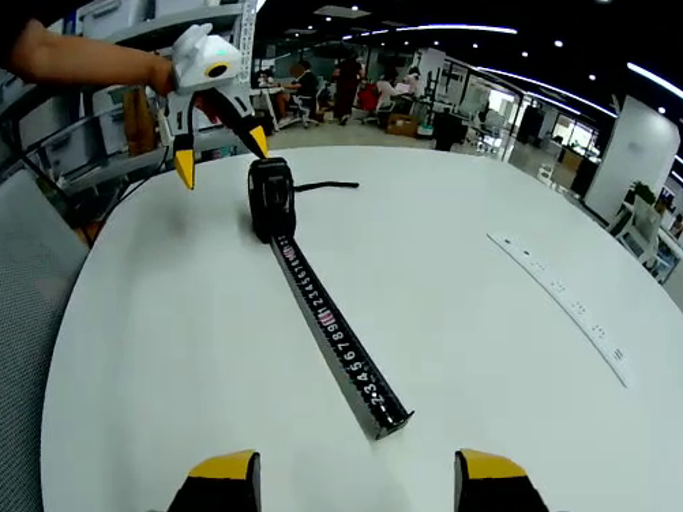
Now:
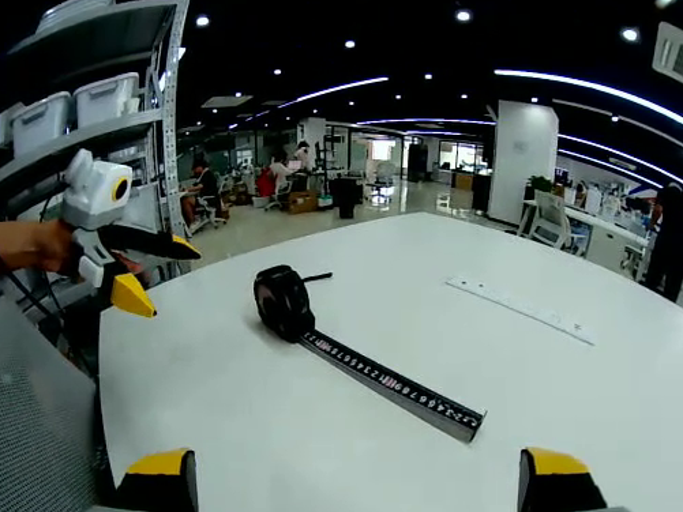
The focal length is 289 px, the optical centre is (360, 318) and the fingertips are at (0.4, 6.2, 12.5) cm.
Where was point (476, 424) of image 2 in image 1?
[395, 422]
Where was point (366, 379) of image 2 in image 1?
[305, 305]
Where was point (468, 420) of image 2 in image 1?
[386, 411]
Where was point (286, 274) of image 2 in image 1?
[275, 166]
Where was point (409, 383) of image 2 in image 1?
[346, 329]
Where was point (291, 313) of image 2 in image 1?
[266, 209]
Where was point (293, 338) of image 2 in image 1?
[265, 237]
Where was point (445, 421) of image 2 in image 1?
[357, 400]
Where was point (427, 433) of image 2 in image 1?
[337, 403]
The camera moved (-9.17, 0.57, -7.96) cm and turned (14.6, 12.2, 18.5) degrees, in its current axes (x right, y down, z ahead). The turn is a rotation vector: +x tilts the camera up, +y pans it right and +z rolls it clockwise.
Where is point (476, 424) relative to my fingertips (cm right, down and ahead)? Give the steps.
Match in image 1: (395, 422)
Lens distortion: too large to triangulate
Estimated depth ≈ 23.3 cm
Right of the camera ≈ 10.5 cm
Down from the camera ≈ 9.5 cm
From the fingertips = (right, down, depth) - fingertips = (10.5, 9.5, 23.3) - (0.4, 6.2, 12.5) = (10.1, 3.3, 10.8) cm
Between the fingers? no
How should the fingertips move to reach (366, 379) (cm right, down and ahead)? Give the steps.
Match in image 1: (305, 305)
Lens distortion: small
Without the rotation = (305, 305) rotated by (-14.6, -12.2, -18.5) degrees = (247, 411)
Parallax in x = 247 - 366 = -119 px
Pixels from centre = 247 - 360 = -113 px
Depth = (focal length × move right - pixels from centre × move ahead) / parallax = (289 × (-9.17) - (-113) × (-7.96)) / (-119) = (-2650.13 - 899.48) / (-119) = -3549.61 / (-119) = 29.8 cm
Right of the camera = (x - centre x) × depth / focal length = (366 - 360) × 29.8 / 289 = 0.6 cm
Down from the camera = (y - centre y) × depth / focal length = (379 - 318) × 29.8 / 289 = 6.3 cm
From the fingertips = (right, down, depth) - fingertips = (0.6, 6.3, 29.8) - (0.4, 6.2, 12.5) = (0.2, 0.1, 17.3) cm
Between the fingers? no
